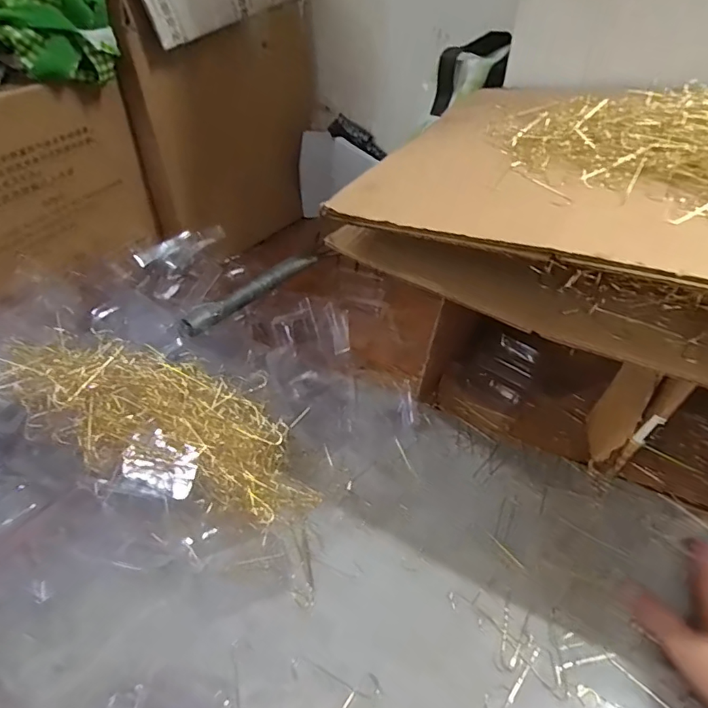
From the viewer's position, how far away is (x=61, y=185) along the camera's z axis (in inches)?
21.90

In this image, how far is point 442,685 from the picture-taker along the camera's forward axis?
13.49 inches

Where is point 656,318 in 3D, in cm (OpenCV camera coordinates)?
(20.1, -2.4, 33.0)

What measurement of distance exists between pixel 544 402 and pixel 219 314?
0.377 meters

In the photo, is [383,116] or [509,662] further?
[383,116]

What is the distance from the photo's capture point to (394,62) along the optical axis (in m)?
0.746

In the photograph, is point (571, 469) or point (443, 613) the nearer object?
point (443, 613)

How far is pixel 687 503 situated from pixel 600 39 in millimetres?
464

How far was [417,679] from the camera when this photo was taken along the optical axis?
13.60 inches

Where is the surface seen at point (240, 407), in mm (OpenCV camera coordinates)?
(-99, 47, 433)

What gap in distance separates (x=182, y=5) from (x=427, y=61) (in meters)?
0.343

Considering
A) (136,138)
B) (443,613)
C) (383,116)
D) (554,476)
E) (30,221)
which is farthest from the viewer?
(383,116)

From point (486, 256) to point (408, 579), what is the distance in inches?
10.42

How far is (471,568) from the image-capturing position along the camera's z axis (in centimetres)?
40.5

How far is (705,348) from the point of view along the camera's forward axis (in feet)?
1.021

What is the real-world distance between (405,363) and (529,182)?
0.894 ft

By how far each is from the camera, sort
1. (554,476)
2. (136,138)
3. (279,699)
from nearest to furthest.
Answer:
(279,699) → (554,476) → (136,138)

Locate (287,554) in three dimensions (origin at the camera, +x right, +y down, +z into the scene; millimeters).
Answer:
(-54, 165, 407)

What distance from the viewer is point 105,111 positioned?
576mm

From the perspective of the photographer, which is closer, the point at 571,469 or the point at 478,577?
the point at 478,577

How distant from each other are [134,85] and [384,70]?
37.3 cm

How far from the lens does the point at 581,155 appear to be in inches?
14.89

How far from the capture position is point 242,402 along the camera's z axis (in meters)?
0.440
